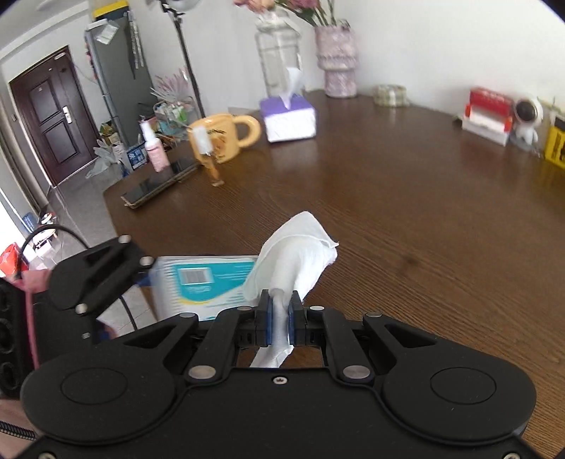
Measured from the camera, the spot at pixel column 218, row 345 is 6.7 cm away.
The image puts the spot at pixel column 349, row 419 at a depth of 4.1 cm.
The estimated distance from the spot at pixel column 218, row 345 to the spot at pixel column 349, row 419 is 4.1 cm.
